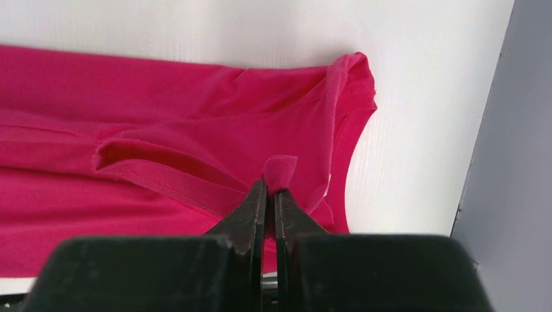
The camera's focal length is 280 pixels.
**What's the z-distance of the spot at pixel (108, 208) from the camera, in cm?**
28.0 cm or so.

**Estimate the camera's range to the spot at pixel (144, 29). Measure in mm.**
That's 249 mm.

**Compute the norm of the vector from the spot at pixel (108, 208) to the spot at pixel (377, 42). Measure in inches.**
Around 12.9 in, point to point.

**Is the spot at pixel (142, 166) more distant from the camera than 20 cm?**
Yes

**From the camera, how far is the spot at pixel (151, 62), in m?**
0.255 m or so.

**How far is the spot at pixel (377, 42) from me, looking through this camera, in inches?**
11.7 in from the camera.

